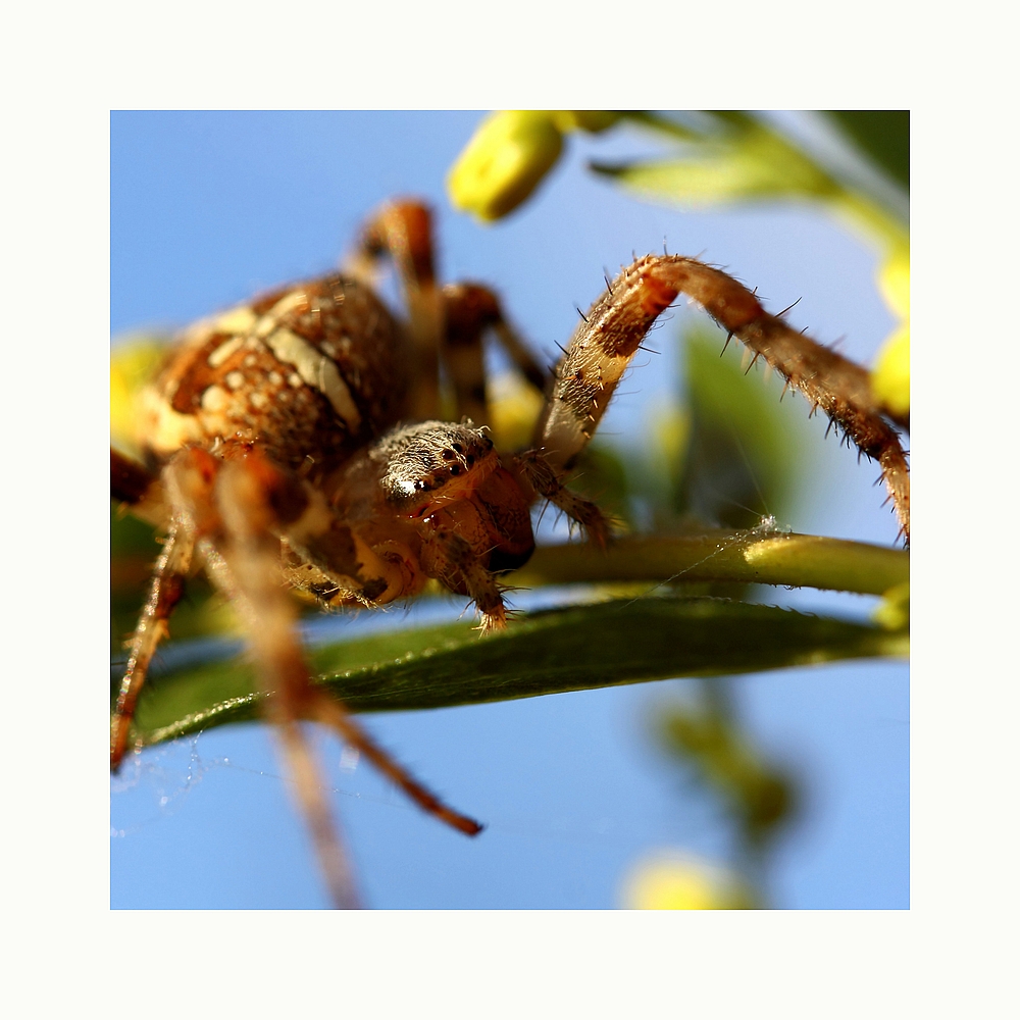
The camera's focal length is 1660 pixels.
Question: What's the real length of the green leaf at column 521, row 659, longest dimension? A rough figure will do.
Answer: 2 centimetres

Question: open gripper how much for the spider at column 379, row 463? A rough figure will do.
Answer: 2 centimetres

